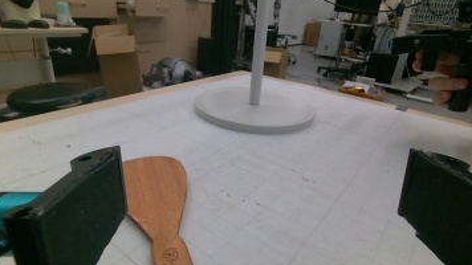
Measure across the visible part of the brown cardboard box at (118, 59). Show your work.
Actual size ≈ 26.7 cm
Edges: (100, 62), (137, 56)
Size in pixels = √((137 − 100)² + (62 − 56)²) = 37 px
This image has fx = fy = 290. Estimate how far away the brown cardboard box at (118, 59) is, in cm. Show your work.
Depth = focal length × actual size / size in pixels = 290 × 26.7 / 37 = 209.3 cm
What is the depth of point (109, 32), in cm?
239.6
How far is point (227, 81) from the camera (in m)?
0.682
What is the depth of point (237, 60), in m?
4.101
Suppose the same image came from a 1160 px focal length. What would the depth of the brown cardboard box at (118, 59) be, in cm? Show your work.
Depth = focal length × actual size / size in pixels = 1160 × 26.7 / 37 = 837.1 cm
